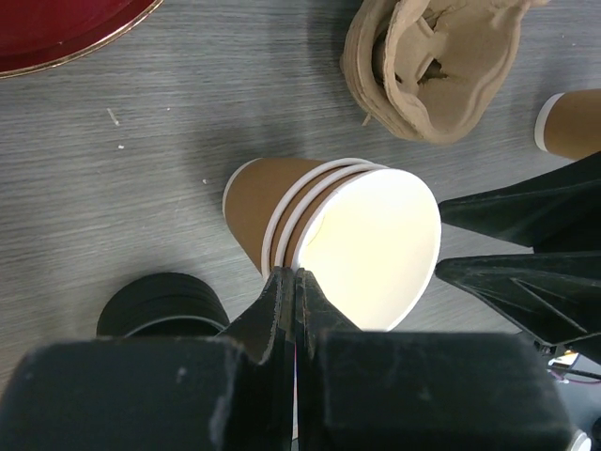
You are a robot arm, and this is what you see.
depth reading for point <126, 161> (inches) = 9.0
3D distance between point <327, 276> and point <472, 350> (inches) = 7.1
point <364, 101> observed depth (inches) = 9.2
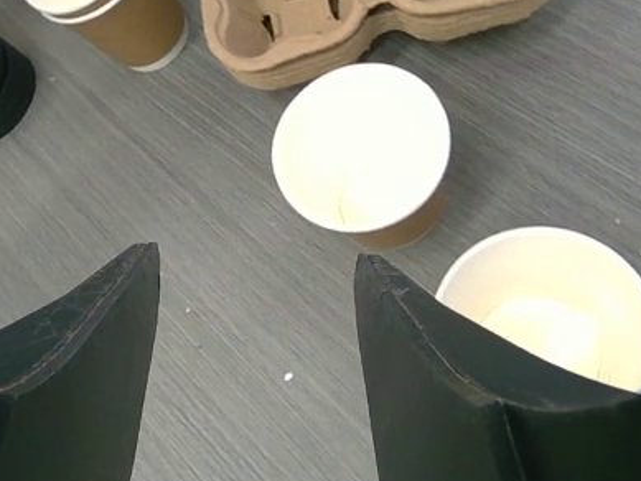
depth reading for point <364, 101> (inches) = 12.7
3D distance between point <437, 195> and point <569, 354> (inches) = 4.1
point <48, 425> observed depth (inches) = 2.9
